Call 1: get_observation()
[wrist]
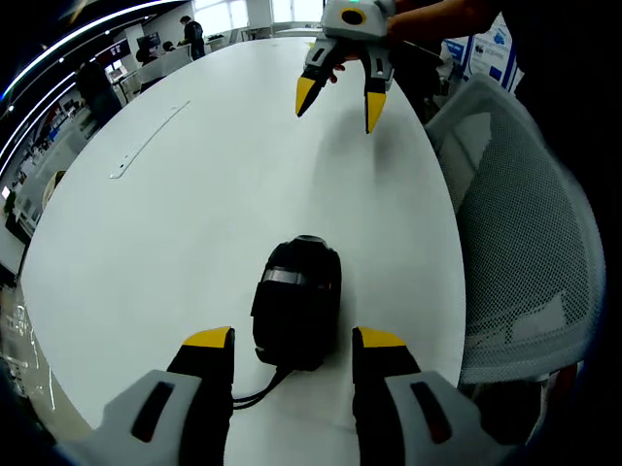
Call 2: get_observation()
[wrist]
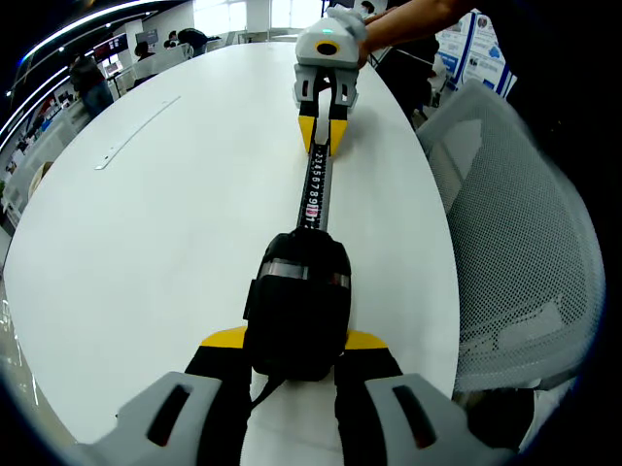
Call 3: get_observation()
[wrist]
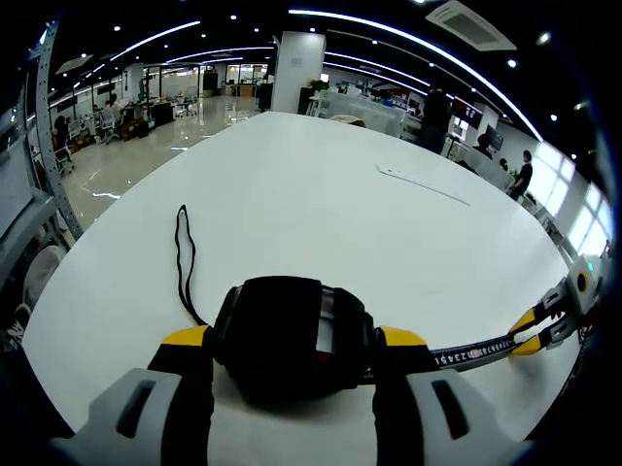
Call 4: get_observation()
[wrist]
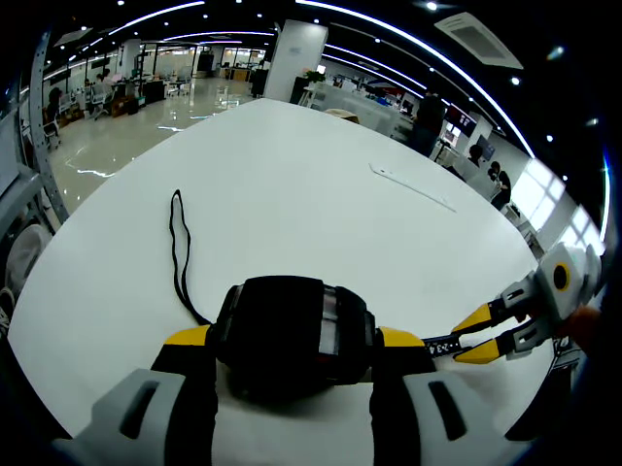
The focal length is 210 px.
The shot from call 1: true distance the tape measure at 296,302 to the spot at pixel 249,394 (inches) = 4.8
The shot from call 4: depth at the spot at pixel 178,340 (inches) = 3.1
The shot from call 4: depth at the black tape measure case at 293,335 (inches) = 2.7
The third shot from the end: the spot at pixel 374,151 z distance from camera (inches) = 10.8
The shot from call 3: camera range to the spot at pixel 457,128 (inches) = 100.5
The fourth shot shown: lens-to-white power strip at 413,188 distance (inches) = 18.2
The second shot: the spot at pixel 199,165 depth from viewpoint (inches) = 9.3
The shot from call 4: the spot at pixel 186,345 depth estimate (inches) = 3.0
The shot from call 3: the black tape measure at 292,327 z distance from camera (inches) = 2.8
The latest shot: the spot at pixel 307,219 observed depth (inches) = 10.0
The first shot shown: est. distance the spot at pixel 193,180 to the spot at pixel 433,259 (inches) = 12.7
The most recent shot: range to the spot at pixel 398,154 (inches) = 26.9
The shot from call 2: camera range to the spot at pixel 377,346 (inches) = 3.5
